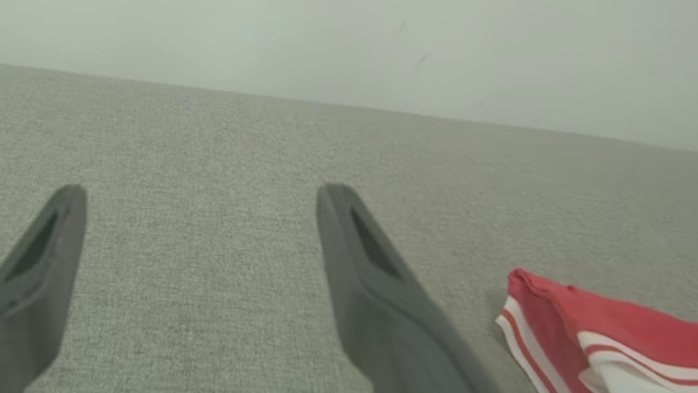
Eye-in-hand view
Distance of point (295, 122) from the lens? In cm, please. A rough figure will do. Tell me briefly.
It's roughly 43 cm from the lens.
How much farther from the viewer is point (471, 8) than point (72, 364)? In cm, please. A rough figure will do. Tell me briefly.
by 46 cm
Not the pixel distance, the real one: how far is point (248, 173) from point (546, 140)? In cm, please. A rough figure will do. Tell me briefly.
~29 cm
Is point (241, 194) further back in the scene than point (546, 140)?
Nope
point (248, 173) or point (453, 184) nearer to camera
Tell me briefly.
Point (248, 173) sits closer.
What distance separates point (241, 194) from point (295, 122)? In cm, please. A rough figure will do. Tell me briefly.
My estimate is 12 cm.
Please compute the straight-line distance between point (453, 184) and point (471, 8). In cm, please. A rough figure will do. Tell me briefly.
Approximately 33 cm.
